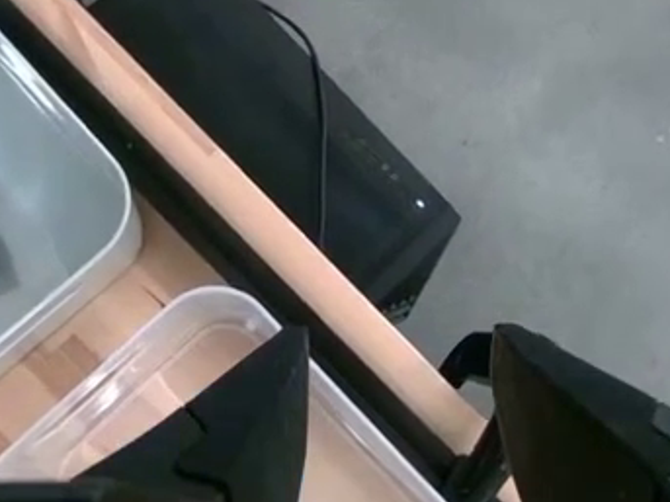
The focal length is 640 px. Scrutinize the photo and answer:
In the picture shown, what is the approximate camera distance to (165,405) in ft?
1.03

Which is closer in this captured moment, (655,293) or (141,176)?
(141,176)

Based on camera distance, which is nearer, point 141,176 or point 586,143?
point 141,176

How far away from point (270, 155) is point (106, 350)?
0.42 meters

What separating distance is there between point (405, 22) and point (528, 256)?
546 mm

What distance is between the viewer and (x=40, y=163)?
1.063 ft

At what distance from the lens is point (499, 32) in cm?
132.9

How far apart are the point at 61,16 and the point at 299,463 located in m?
0.30

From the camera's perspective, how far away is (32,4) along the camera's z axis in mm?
318

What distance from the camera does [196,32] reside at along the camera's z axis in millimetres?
719

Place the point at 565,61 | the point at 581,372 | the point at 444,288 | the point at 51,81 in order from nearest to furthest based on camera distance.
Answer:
the point at 581,372
the point at 51,81
the point at 444,288
the point at 565,61

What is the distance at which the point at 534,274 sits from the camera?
4.107 feet

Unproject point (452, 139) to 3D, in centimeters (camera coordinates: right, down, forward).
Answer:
(23.9, -22.6, 127.9)

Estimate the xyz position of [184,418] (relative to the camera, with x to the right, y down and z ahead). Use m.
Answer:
(-0.017, 0.019, 0.073)

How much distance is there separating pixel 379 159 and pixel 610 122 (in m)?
0.82

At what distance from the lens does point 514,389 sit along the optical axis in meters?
0.09

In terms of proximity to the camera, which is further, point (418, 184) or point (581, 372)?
point (418, 184)

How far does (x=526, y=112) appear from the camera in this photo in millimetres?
1305

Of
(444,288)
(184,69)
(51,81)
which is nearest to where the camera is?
(51,81)

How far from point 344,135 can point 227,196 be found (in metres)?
0.42

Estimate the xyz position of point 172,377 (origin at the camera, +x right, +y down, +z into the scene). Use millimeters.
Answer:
(-80, 63, 316)

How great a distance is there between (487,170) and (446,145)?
0.321 feet

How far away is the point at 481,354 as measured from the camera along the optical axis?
0.35 metres
